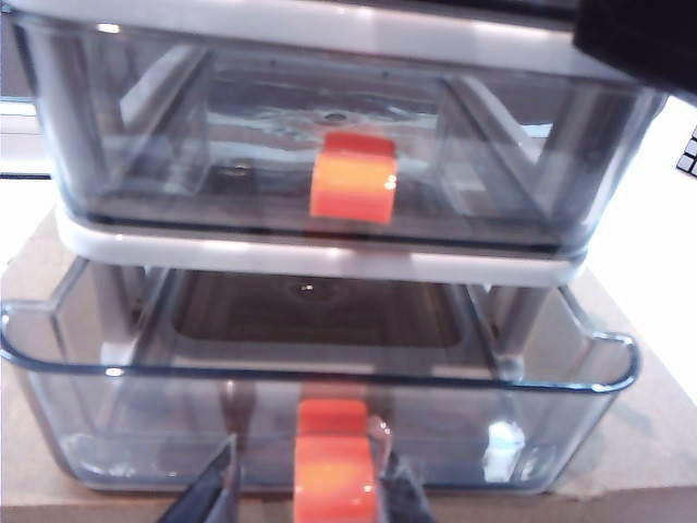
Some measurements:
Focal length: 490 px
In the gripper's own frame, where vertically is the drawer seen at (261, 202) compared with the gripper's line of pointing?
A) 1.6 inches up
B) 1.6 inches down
A)
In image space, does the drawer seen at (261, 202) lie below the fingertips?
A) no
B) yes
A)
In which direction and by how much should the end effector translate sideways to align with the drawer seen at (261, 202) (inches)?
0.4 inches to the left
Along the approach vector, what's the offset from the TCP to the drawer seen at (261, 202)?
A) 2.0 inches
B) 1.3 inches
B)
